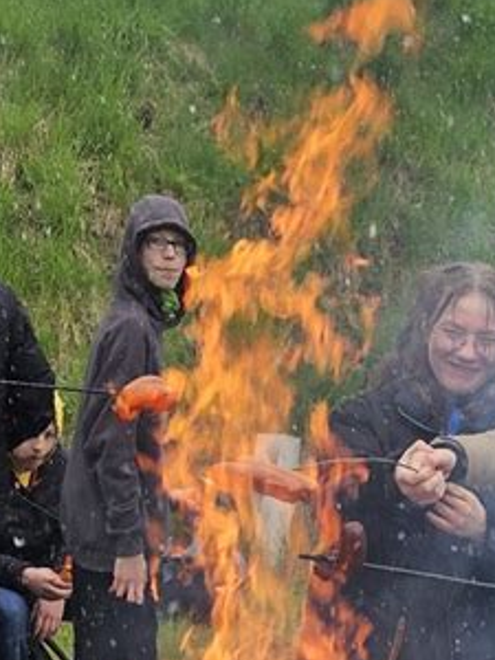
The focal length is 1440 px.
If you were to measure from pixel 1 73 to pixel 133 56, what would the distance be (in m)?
1.20

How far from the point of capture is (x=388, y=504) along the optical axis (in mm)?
3683

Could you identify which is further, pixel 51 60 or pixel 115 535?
pixel 51 60

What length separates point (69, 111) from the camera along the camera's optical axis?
1164 cm

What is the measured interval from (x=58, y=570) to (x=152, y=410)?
138 cm

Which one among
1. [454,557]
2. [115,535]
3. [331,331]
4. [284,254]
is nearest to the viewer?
[454,557]

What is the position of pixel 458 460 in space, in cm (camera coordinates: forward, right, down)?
(347, 51, 32)

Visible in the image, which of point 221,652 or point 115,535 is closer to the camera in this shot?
point 221,652

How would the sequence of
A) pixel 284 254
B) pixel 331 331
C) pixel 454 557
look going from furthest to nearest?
pixel 331 331 > pixel 284 254 > pixel 454 557

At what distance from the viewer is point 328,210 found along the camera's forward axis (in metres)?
11.0

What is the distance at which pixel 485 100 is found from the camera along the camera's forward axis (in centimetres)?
1321

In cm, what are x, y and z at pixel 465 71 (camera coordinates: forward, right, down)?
(1325, 200, -237)

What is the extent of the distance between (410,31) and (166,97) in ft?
8.71

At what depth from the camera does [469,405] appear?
377 centimetres

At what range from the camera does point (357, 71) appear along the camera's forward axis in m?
13.3

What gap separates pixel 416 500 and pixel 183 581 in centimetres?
197

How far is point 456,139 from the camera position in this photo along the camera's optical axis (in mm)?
12612

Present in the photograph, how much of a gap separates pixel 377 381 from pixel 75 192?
728 centimetres

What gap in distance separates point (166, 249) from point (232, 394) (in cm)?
53

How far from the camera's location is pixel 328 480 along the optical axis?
12.2ft

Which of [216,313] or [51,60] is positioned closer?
[216,313]

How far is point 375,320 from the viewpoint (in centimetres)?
1121

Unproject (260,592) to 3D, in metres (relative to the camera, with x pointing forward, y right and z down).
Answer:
(4.32, 0.04, 0.80)
